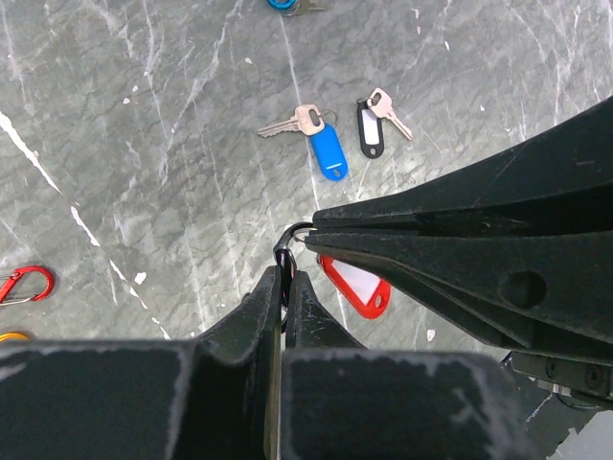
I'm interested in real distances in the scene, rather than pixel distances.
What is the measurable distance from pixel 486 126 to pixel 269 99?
0.211m

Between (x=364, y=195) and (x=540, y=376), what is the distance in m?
0.216

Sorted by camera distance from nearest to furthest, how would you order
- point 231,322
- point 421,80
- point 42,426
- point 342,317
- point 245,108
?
point 42,426 → point 231,322 → point 245,108 → point 342,317 → point 421,80

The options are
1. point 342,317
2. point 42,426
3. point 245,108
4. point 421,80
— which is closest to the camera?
point 42,426

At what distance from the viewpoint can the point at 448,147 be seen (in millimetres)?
341

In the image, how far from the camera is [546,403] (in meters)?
0.369

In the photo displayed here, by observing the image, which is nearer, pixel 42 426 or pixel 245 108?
pixel 42 426

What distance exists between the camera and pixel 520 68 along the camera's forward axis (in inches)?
14.63

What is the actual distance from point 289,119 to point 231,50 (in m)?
0.066

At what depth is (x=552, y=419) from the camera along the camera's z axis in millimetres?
371

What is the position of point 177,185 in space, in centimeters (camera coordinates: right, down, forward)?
(-9.1, -3.3, 26.5)

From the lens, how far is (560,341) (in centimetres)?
9.4

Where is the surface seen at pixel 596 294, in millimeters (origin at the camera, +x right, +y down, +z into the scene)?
(54, 11, 68)

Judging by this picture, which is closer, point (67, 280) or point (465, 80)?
point (67, 280)

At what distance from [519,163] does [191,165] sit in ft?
0.745

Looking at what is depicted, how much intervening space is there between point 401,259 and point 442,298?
0.088 ft

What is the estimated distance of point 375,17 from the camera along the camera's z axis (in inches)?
12.56

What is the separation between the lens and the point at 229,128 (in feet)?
0.911

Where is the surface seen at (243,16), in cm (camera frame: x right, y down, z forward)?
(-4.7, -16.4, 28.2)

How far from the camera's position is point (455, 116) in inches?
13.56

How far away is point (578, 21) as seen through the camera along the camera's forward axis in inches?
15.73

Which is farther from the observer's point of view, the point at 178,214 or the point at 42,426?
the point at 178,214

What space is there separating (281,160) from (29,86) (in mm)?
171
